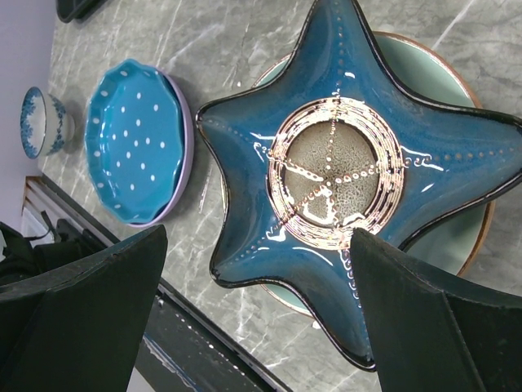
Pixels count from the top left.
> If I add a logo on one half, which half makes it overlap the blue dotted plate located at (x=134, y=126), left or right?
left
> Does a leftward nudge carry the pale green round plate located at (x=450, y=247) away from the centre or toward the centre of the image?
toward the centre
